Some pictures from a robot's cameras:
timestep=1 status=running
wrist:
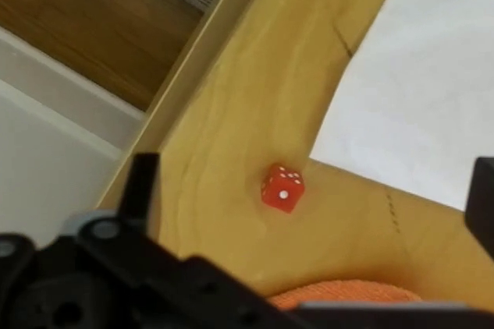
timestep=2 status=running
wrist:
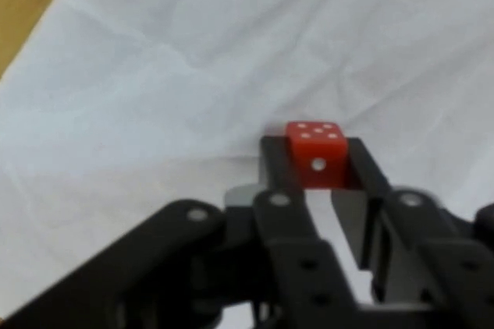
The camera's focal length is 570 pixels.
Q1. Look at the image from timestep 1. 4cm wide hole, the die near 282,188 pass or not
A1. Yes.

